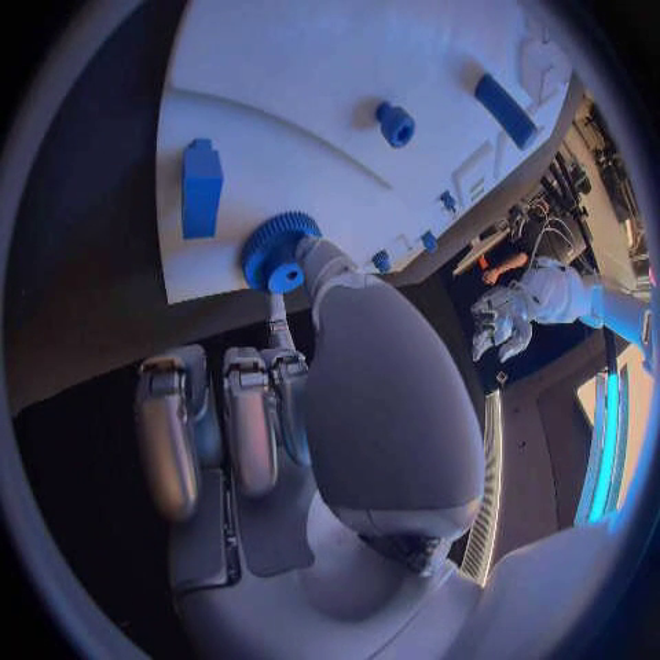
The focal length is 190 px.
viewer distance to the blue block at (x=201, y=186): 4.1cm
distance between the gear at (x=281, y=253) and the spot at pixel (x=326, y=160): 5.2cm
the gear at (x=281, y=253) range from camera: 11.1cm
the spot at pixel (x=468, y=200)/the spot at pixel (x=175, y=215) closer to camera: The spot at pixel (x=175, y=215)
